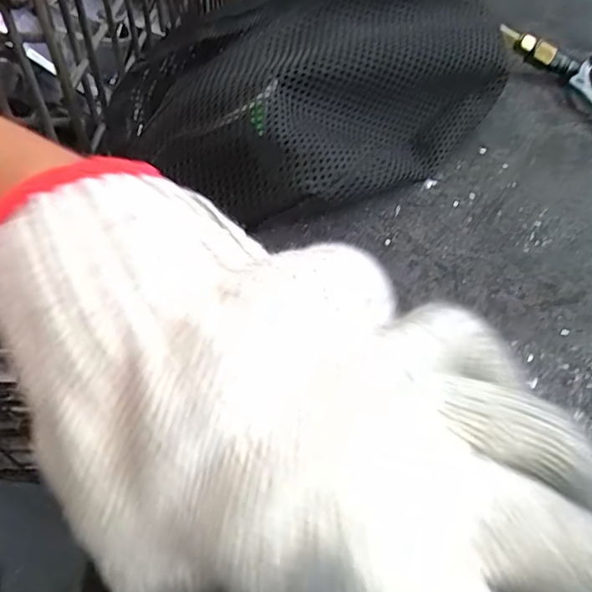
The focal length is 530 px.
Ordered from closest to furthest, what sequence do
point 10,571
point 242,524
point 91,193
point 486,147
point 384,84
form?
point 242,524 < point 91,193 < point 10,571 < point 384,84 < point 486,147

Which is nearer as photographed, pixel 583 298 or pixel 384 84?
pixel 583 298

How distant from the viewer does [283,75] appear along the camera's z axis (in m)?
0.275

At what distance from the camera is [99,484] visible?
10.8 cm

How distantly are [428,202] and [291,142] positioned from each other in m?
0.088

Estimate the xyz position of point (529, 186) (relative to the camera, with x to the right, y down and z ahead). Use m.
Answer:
(0.138, -0.064, 0.313)

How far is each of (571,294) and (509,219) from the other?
0.055 m

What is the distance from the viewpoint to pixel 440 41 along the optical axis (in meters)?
0.315

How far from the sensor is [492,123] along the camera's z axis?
344 millimetres

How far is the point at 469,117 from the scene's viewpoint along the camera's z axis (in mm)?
324

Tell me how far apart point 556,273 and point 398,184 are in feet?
0.308

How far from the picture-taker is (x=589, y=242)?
283 mm

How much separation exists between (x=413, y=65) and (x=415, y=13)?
0.158 feet

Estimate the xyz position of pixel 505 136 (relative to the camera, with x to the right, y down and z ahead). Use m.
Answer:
(0.133, -0.101, 0.337)

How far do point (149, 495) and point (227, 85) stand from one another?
229 millimetres

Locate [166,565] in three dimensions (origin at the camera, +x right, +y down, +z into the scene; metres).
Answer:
(-0.027, 0.056, 0.112)

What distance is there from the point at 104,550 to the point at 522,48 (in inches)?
15.94

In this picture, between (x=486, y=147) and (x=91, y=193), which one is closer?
(x=91, y=193)

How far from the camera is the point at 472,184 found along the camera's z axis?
0.310 metres

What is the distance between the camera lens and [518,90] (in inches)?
15.12

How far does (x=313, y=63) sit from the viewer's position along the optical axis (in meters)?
0.281

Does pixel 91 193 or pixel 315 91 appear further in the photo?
pixel 315 91

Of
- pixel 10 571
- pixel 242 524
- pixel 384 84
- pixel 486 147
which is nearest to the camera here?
pixel 242 524
